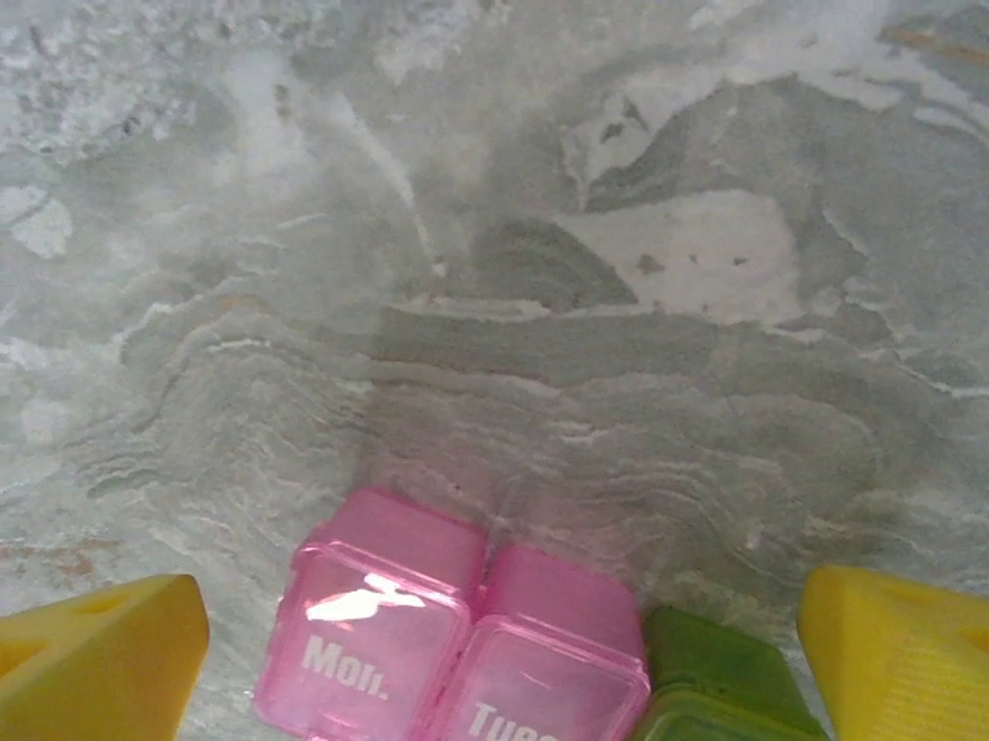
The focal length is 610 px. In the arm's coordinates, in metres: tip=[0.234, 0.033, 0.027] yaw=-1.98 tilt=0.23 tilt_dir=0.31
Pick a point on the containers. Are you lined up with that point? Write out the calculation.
Containers: at (465, 650)
Going straight down, the gripper lands at: (508, 575)
Gap right in the image ≈ -0.006 m
Gap up in the image ≈ -0.010 m
Image right, in the arm's axes = (cos(yaw), sin(yaw)) = (cos(-1.98), sin(-1.98)) = (-0.398, -0.917)
Image up, in the arm's axes = (-sin(yaw), cos(yaw)) = (0.917, -0.398)
Move = gap right × image right + gap up × image up = -0.006 × (-0.398, -0.917) + (-0.010) × (0.917, -0.398) = (-0.007, 0.009) m
Target = tip + move = (0.234, 0.033) + (-0.007, 0.009) = (0.227, 0.042) m
Length of the move = √((-0.007)² + 0.009²) = 0.011 m
Lined up (within 0.02 m)? 0.011 < 0.02, so yes
